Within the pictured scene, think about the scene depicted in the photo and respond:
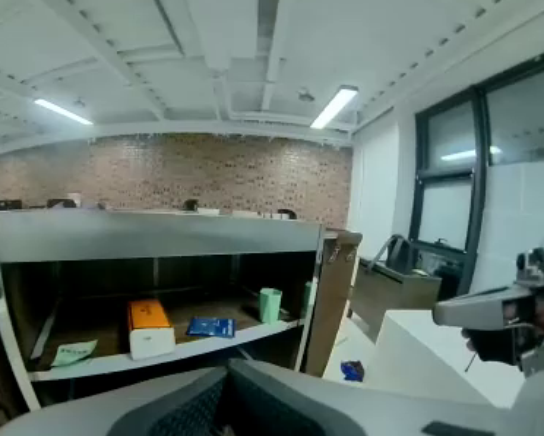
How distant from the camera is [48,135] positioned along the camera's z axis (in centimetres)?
301.5

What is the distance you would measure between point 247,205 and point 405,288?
2.74 m

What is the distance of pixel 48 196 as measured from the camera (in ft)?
9.99

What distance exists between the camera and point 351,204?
13.315 feet

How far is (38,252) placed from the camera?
21.1 cm

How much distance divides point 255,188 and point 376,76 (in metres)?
2.44

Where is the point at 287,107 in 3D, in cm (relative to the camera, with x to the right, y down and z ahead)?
(29.5, -183.5, 363.2)

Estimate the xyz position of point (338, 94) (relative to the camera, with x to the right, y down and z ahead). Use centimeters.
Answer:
(76.9, -138.2, 240.5)

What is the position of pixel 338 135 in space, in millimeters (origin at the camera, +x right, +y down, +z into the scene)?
(1224, -1507, 4045)

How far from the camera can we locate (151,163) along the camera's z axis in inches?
139.68

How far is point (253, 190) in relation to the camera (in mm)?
3879

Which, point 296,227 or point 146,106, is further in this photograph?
point 146,106

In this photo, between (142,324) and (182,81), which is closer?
(142,324)

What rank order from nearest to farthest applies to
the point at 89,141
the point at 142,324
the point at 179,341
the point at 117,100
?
the point at 142,324 < the point at 179,341 < the point at 117,100 < the point at 89,141

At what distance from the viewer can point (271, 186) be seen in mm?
3924

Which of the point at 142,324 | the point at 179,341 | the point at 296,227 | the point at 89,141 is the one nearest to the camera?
the point at 142,324

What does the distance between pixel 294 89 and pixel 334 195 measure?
6.191 feet

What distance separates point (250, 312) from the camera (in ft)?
2.16

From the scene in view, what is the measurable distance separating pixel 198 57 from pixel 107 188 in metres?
2.72

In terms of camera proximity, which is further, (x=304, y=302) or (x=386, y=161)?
(x=386, y=161)

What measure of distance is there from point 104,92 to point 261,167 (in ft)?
9.17

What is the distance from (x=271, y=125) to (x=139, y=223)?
3.92 metres

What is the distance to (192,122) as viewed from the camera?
12.116ft
